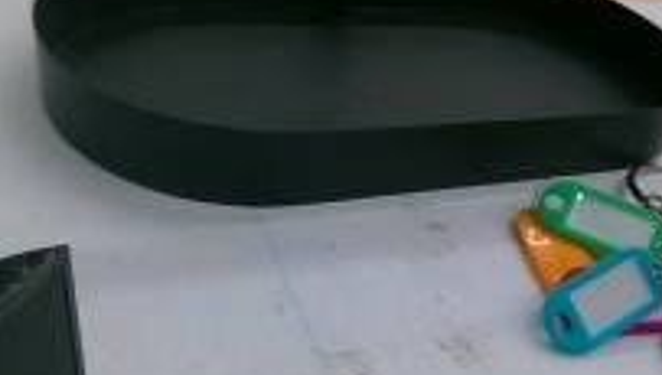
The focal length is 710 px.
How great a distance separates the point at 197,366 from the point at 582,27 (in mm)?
311

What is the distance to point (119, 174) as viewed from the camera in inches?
9.40

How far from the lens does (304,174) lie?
23.7 cm

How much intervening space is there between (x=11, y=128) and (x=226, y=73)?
0.299 ft

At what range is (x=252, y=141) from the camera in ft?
0.739

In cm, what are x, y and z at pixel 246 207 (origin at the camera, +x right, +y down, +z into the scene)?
(-2.8, 0.7, 23.9)

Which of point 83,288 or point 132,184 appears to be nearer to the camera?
point 83,288

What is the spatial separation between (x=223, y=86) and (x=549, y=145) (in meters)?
0.133

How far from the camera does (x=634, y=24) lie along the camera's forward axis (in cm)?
37.7

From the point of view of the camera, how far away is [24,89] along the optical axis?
0.273m

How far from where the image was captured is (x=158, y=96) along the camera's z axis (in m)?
0.283

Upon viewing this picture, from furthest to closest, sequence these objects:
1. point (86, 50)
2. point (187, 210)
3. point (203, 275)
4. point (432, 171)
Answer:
1. point (86, 50)
2. point (432, 171)
3. point (187, 210)
4. point (203, 275)

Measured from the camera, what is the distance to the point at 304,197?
24.3 cm

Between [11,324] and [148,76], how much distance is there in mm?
231

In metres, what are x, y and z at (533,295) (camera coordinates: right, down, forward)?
(0.066, 0.035, 0.228)

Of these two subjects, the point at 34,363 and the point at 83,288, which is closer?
the point at 34,363

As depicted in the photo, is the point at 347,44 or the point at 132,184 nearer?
the point at 132,184

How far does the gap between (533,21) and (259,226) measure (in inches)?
9.89

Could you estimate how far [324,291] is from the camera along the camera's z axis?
0.697ft

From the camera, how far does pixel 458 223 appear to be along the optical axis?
0.252m

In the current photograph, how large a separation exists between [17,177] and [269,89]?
0.359ft

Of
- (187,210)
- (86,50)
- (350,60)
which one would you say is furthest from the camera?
(350,60)

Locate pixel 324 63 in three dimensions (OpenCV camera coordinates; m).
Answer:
(-0.003, -0.056, 0.330)
